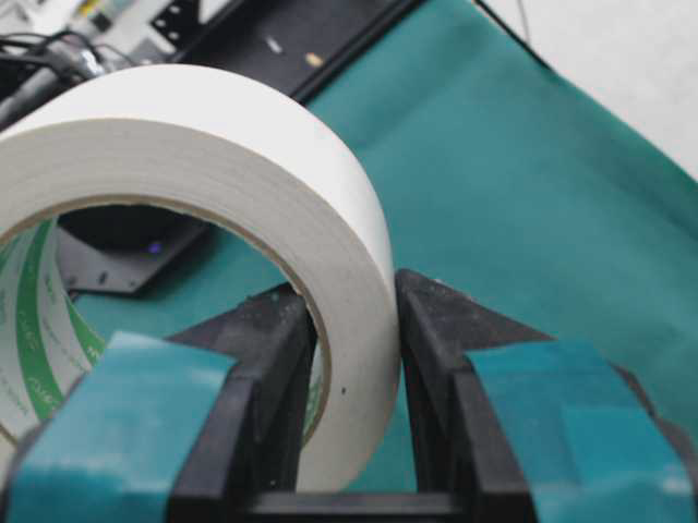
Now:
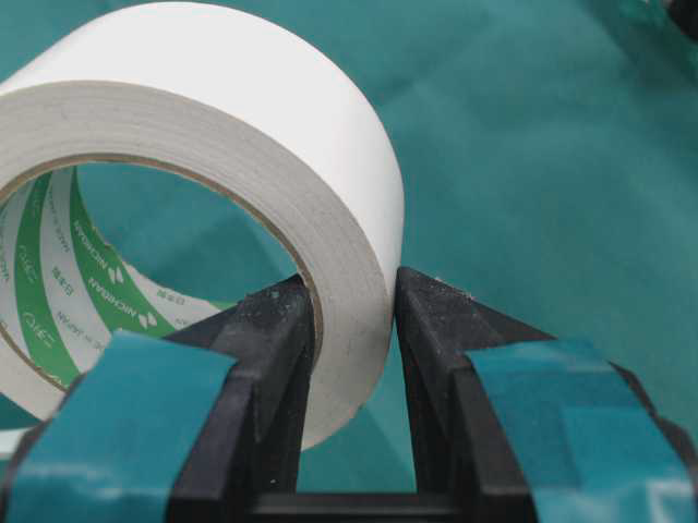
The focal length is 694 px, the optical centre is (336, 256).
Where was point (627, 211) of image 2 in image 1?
out of view
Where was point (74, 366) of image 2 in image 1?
out of view
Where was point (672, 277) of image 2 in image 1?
out of view
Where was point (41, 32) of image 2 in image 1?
hidden
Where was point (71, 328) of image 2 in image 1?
out of view
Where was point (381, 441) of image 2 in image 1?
out of view
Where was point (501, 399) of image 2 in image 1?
on the gripper
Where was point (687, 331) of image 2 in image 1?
out of view
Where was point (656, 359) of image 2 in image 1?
out of view
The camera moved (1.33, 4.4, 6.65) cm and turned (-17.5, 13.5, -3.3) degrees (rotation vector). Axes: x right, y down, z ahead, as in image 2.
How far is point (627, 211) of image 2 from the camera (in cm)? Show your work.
Match in image 1: out of view, so can't triangulate
Depth ≈ 33.0 cm
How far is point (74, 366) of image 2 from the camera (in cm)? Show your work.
Match in image 1: out of view, so can't triangulate
Depth ≈ 16.9 cm
